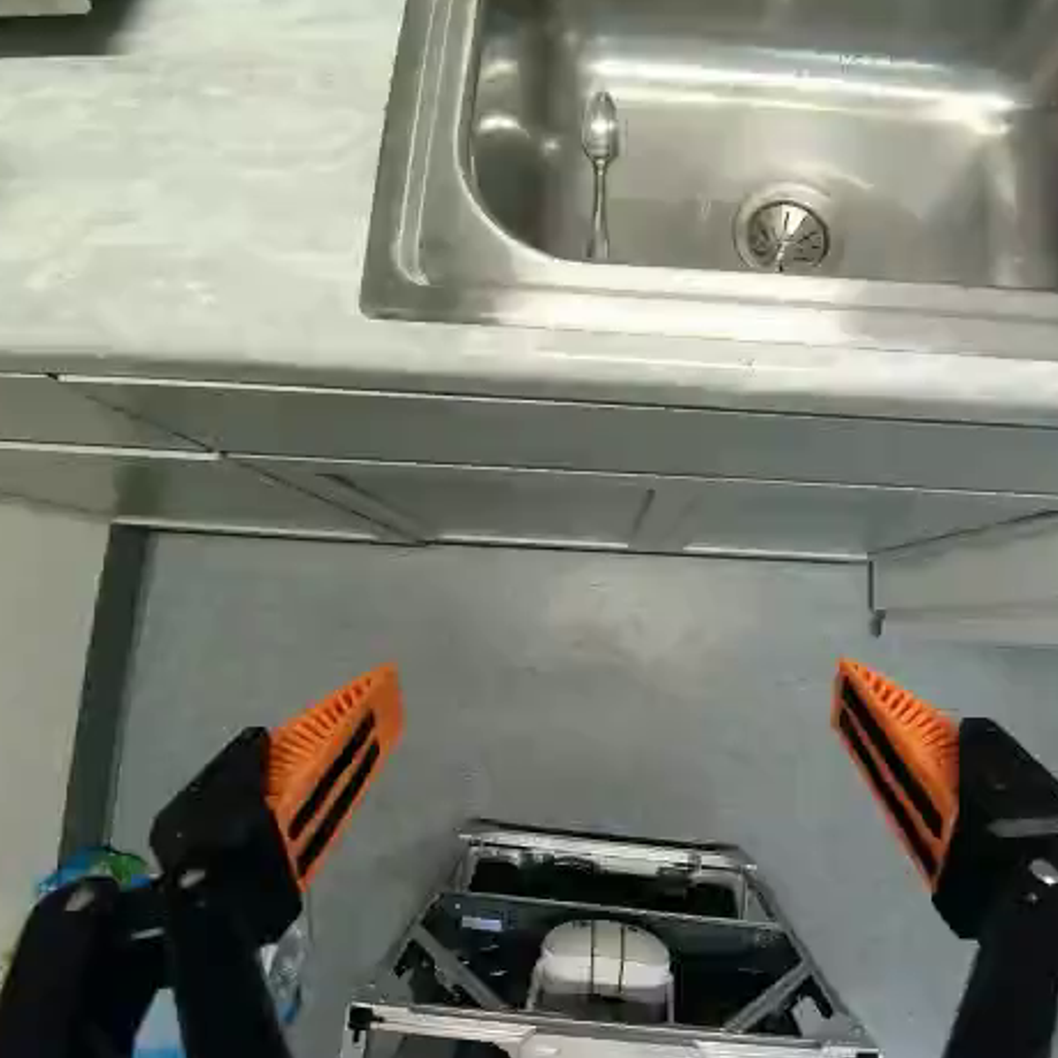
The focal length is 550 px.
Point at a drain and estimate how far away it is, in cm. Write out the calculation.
Location: (783, 235)
Edges: (734, 228), (829, 228)
Span in the image = 829 - 734 = 95 px
True span ≈ 9.8 cm
Distance from the camera = focal length · true span / span in the image = 550 · 9.8 / 95 = 56.7 cm
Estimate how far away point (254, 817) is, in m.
0.11
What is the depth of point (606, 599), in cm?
115.0
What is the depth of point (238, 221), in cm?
31.8
